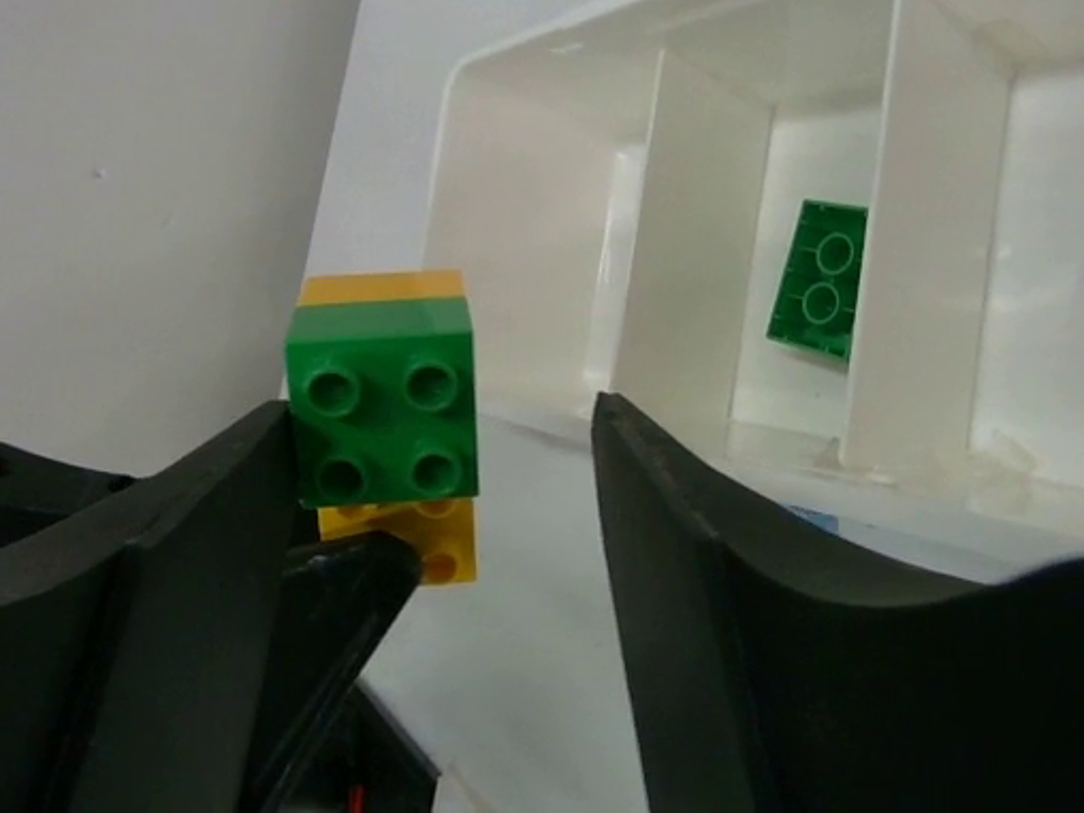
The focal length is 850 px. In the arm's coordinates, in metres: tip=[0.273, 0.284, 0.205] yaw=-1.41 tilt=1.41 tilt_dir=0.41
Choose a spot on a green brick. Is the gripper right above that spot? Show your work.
Green brick: pixel (378, 370)
Going straight down, the gripper lands at: (446, 415)
Offset right in the image ≈ 0.007 m, after correcting for the viewing angle (in raw pixels, the point is left of the landing spot)
Offset up in the image ≈ 0.003 m
Image right, in the arm's axes = (cos(yaw), sin(yaw)) = (cos(-1.41), sin(-1.41)) = (0.160, -0.987)
Image up, in the arm's axes = (-sin(yaw), cos(yaw)) = (0.987, 0.160)
Move = offset right × image right + offset up × image up = 0.007 × (0.160, -0.987) + 0.003 × (0.987, 0.160) = (0.004, -0.006) m
Goal = tip + move = (0.273, 0.284) + (0.004, -0.006) = (0.277, 0.278) m
Distance to move = √(0.004² + (-0.006)²) = 0.007 m
Lined up (within 0.02 m)? 0.007 < 0.02, so yes
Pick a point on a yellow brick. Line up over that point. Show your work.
Yellow brick: pixel (425, 284)
Going straight down, the gripper lands at: (446, 415)
Offset right in the image ≈ -0.004 m
Offset up in the image ≈ 0.026 m
Image right, in the arm's axes = (cos(yaw), sin(yaw)) = (cos(-1.41), sin(-1.41)) = (0.160, -0.987)
Image up, in the arm's axes = (-sin(yaw), cos(yaw)) = (0.987, 0.160)
Move = offset right × image right + offset up × image up = -0.004 × (0.160, -0.987) + 0.026 × (0.987, 0.160) = (0.025, 0.008) m
Goal = tip + move = (0.273, 0.284) + (0.025, 0.008) = (0.298, 0.292) m
Distance to move = √(0.025² + 0.008²) = 0.026 m
Already lined up (within 0.02 m)? 0.026 ≥ 0.02, so no
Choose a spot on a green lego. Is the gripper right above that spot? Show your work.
Green lego: pixel (820, 284)
Going straight down, the gripper lands at: (446, 415)
Offset right in the image ≈ -0.017 m, after correcting for the viewing angle (in raw pixels, the point is right of the landing spot)
Offset up in the image ≈ 0.068 m
Image right, in the arm's axes = (cos(yaw), sin(yaw)) = (cos(-1.41), sin(-1.41)) = (0.160, -0.987)
Image up, in the arm's axes = (-sin(yaw), cos(yaw)) = (0.987, 0.160)
Move = offset right × image right + offset up × image up = -0.017 × (0.160, -0.987) + 0.068 × (0.987, 0.160) = (0.064, 0.028) m
Goal = tip + move = (0.273, 0.284) + (0.064, 0.028) = (0.337, 0.312) m
Distance to move = √(0.064² + 0.028²) = 0.070 m
Lined up (within 0.02 m)? 0.070 ≥ 0.02, so no
